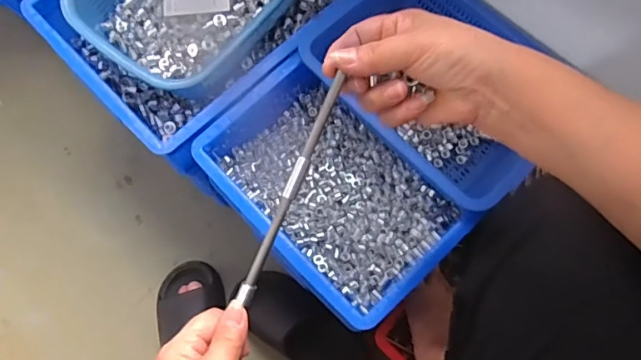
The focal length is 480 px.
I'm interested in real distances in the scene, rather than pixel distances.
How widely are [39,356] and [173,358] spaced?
626 mm

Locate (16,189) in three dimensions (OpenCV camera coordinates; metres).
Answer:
(-0.572, 0.018, 0.912)

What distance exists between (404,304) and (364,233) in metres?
0.142

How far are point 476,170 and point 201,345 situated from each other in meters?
0.440

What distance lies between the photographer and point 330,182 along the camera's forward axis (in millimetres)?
672

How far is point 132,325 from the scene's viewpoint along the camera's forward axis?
2.750 ft

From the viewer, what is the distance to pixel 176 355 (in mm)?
354

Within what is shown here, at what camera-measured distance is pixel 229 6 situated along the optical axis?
0.667m

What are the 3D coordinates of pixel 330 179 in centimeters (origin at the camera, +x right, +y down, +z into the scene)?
(1.5, -0.1, 67.4)

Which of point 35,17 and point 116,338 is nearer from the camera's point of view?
point 35,17

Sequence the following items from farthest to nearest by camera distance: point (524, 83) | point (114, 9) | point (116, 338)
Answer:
point (116, 338) > point (114, 9) > point (524, 83)

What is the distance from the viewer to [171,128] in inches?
26.78

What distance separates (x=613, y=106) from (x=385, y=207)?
1.170 feet

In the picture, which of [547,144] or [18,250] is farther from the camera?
[18,250]

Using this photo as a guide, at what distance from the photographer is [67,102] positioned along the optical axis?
963 millimetres

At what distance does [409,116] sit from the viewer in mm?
355

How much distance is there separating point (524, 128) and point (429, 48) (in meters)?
0.084

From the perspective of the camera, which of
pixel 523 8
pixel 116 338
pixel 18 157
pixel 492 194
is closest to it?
pixel 492 194

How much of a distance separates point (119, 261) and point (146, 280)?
0.202 feet

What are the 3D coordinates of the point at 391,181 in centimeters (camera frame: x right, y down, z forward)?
(9.6, 0.2, 65.3)

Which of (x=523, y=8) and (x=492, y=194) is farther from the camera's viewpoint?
(x=523, y=8)

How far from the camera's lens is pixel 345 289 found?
591 mm

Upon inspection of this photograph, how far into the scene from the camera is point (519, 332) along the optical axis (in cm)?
38.3
